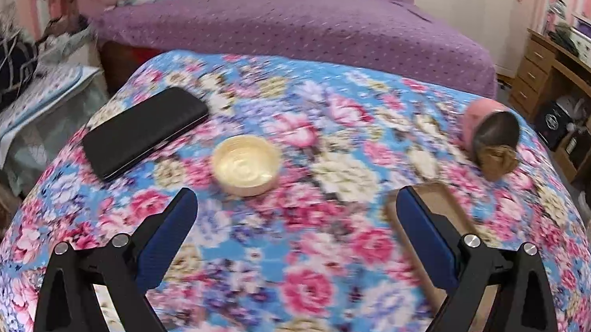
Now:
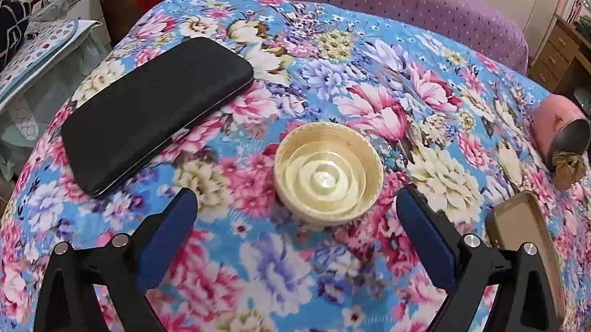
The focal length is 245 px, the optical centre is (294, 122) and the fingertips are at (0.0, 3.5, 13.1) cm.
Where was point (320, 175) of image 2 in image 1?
[240, 167]
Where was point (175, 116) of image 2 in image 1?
[158, 134]
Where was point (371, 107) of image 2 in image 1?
[289, 127]
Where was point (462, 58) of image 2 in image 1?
[386, 85]
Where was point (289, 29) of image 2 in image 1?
[241, 78]
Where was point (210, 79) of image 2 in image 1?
[180, 113]
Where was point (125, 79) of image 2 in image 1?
[126, 112]
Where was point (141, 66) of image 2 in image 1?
[137, 105]
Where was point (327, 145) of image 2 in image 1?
[247, 149]
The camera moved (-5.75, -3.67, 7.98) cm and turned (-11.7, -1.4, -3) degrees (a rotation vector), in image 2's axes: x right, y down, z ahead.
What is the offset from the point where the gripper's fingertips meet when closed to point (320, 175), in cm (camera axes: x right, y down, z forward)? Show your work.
Match in image 1: (240, 167)
Lens distortion: small
Corrected for the turn = (240, 167) rotated by (11.7, 1.4, 3) degrees = (246, 114)
Parallax in x = 246 - 320 = -74 px
Pixels from centre = 246 - 294 = -48 px
Depth = (focal length * move right - pixels from centre * move ahead) / parallax = (245 * (-5.75) - (-48) * 7.98) / (-74) = (-1408.75 - (-383.04)) / (-74) = -1025.71 / (-74) = 13.9 cm
Right of the camera = (x - centre x) * depth / focal length = (320 - 294) * 13.9 / 245 = 1.5 cm
Down from the camera = (y - centre y) * depth / focal length = (175 - 122) * 13.9 / 245 = 3.0 cm
Offset = (right, down, depth) - fingertips = (1.5, 3.0, 13.9) - (0.0, 3.5, 13.1) = (1.5, -0.5, 0.8) cm
Between the fingers? maybe
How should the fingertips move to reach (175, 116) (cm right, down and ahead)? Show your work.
Match in image 1: (158, 134)
Lens distortion: large, but it mostly cancels out here
Corrected for the turn = (158, 134) rotated by (11.7, 1.4, 3) degrees = (165, 77)
Parallax in y = 77 - 116 = -39 px
Pixels from centre = 77 - 122 = -45 px
Depth = (focal length * move down - pixels from centre * move ahead) / parallax = (245 * (-3.67) - (-45) * 7.98) / (-39) = (-899.15 - (-359.1)) / (-39) = -540.05 / (-39) = 13.8 cm
Right of the camera ~ -7.4 cm
Down from the camera ~ -0.3 cm
Offset = (right, down, depth) - fingertips = (-7.4, -0.3, 13.8) - (0.0, 3.5, 13.1) = (-7.4, -3.8, 0.7) cm
Between the fingers? no
